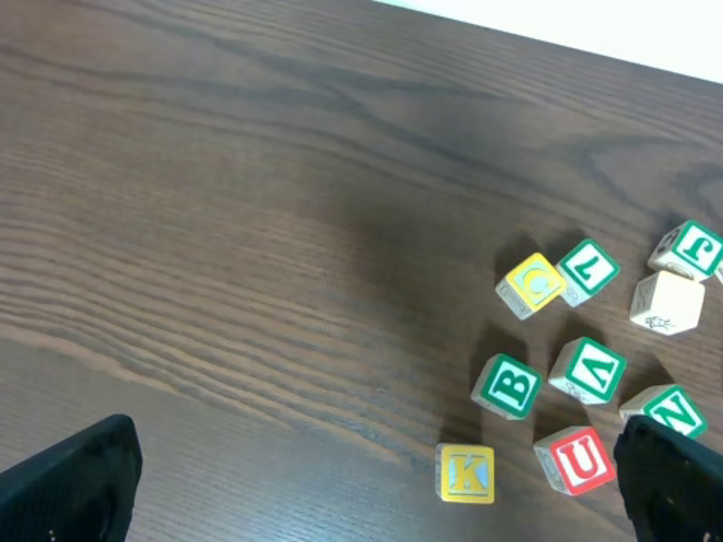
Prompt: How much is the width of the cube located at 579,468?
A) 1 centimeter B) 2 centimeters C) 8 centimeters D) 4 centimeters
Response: D

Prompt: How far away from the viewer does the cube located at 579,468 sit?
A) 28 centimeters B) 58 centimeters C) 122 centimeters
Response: A

